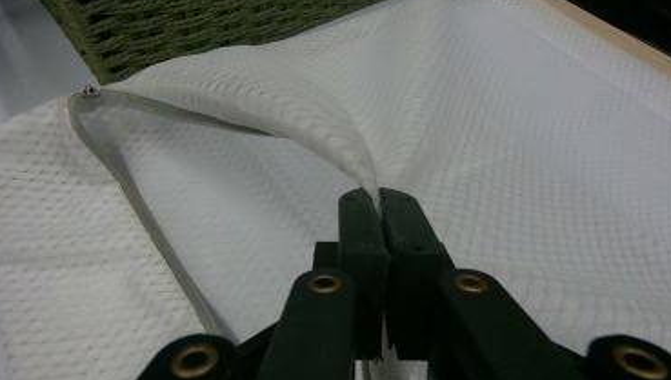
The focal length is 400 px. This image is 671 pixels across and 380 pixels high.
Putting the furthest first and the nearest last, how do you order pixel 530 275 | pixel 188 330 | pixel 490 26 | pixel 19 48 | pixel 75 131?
1. pixel 490 26
2. pixel 19 48
3. pixel 75 131
4. pixel 530 275
5. pixel 188 330

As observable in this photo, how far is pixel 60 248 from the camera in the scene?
20.6cm

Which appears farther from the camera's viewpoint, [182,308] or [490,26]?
[490,26]

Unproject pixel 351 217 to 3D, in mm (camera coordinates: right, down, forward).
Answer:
(4, 6, 92)

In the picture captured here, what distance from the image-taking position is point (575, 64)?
33.2 cm

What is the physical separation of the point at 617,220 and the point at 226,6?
11.56 inches

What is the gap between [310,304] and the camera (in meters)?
0.066

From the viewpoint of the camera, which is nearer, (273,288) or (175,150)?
(273,288)

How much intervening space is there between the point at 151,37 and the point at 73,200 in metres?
0.117

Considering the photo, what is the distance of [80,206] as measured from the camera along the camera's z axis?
0.722 ft

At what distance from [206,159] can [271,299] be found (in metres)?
0.101

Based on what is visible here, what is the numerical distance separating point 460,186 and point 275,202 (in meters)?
0.115

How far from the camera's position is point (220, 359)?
5.8cm

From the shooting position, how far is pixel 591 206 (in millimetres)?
243

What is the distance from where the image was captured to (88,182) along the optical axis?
22.8 cm

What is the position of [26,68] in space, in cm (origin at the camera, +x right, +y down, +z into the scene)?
(-22.8, -9.0, 29.4)

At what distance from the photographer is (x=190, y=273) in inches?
8.01
